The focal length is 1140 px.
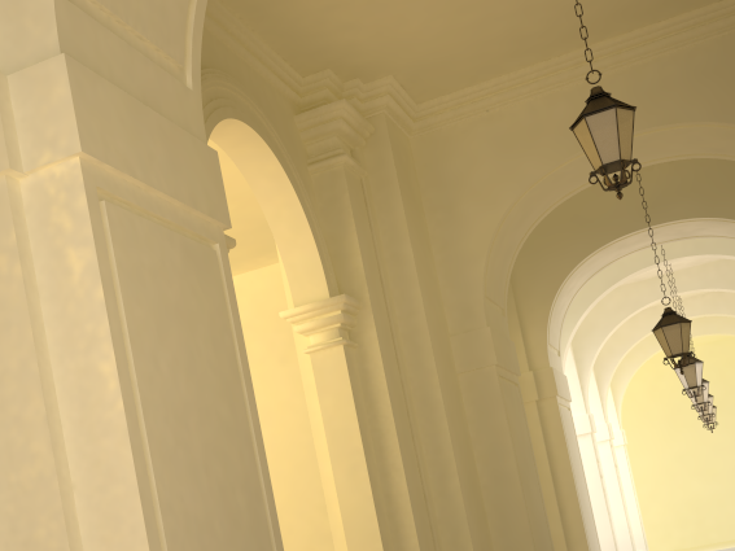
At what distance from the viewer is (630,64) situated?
12821 millimetres

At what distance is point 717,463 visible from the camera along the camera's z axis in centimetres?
3702

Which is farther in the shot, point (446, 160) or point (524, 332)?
point (524, 332)

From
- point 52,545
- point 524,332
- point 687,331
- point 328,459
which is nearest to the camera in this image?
point 52,545

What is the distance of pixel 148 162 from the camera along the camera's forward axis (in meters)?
5.27

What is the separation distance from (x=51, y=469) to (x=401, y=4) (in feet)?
24.3

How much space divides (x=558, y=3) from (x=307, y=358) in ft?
13.5

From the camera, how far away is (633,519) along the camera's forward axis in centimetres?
3223

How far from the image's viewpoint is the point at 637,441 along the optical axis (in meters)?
37.9

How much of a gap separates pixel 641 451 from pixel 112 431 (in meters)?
35.2

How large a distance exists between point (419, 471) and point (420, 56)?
13.7 ft

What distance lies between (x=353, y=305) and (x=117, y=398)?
265 inches

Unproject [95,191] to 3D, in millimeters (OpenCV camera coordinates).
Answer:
(-1131, -348, 4769)

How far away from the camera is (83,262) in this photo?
4631 millimetres

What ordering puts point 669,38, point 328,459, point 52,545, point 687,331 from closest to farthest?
point 52,545 → point 328,459 → point 669,38 → point 687,331

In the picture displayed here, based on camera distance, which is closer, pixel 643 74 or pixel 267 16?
pixel 267 16

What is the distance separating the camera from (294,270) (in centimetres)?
1114

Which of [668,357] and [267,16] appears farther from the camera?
[668,357]

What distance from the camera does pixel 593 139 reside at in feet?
29.5

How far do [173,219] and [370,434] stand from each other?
19.7ft

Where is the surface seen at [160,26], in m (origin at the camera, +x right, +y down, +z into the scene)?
(-1.03, -1.21, 5.81)

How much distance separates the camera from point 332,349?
11.0 m

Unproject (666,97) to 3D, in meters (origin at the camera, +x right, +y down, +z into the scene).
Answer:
(3.09, -1.79, 12.65)
